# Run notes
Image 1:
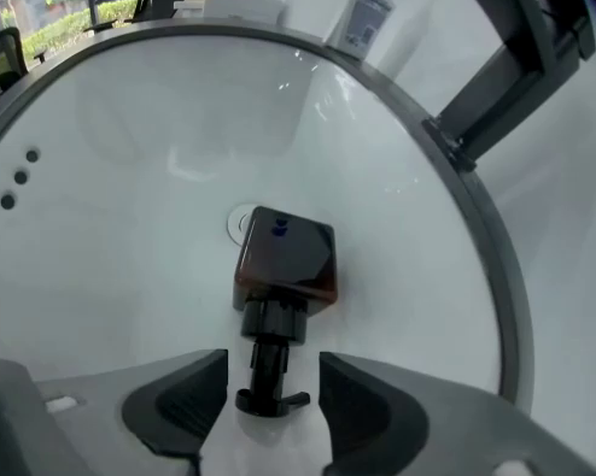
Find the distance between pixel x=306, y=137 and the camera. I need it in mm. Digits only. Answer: 229
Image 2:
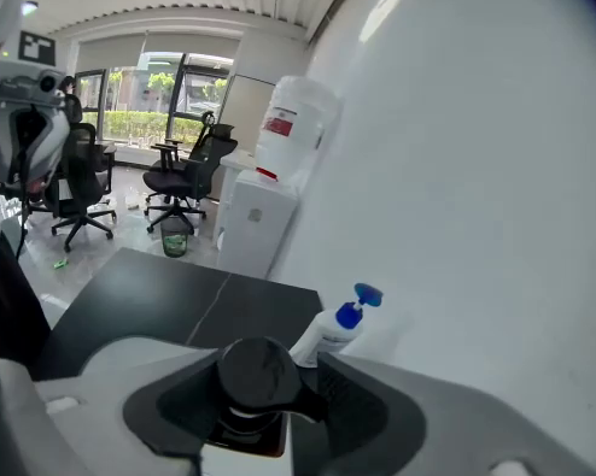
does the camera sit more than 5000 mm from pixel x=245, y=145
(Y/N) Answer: N
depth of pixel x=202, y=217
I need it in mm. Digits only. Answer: 1960
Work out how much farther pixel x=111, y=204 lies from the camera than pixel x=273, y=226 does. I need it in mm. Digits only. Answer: 631
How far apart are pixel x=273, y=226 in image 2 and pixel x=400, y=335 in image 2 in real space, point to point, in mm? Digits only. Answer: 703
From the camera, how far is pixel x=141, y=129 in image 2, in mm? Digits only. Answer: 2481
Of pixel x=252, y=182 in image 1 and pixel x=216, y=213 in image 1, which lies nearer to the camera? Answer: pixel x=216, y=213 in image 1
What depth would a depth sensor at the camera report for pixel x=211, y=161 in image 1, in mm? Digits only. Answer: 211
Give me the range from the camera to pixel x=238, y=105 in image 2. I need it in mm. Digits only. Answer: 2286
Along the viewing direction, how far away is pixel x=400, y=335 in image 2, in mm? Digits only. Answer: 212
